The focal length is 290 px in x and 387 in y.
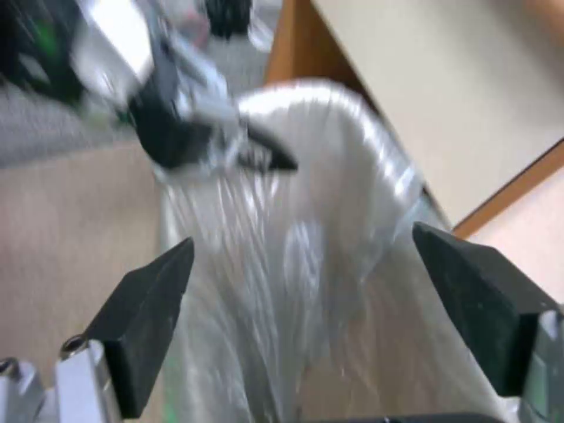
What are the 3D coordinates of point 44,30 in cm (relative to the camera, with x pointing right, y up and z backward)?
(-9.8, 5.8, -11.8)

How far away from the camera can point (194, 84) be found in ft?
0.484

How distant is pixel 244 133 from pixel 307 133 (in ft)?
0.193

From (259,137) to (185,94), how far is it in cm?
7.3

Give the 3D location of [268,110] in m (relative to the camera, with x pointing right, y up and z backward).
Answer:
(-0.010, 0.055, -0.201)

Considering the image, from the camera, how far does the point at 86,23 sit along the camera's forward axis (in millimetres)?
118

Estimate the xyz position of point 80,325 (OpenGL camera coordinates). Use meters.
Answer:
(-0.282, -0.116, -0.398)

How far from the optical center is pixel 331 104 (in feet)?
0.695

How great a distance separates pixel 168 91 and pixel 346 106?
12.8 cm

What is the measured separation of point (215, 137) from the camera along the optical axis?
0.548 ft

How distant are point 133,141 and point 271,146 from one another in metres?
0.428

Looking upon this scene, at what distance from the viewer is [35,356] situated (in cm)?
37.1

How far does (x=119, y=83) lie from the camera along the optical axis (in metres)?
0.130

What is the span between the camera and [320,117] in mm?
218

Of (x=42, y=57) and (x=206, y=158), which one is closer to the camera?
(x=42, y=57)

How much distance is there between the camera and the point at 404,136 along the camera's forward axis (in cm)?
35.0

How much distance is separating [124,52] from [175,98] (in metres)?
0.025

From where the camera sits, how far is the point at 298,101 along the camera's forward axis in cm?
20.6

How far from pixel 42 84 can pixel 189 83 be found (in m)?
0.064
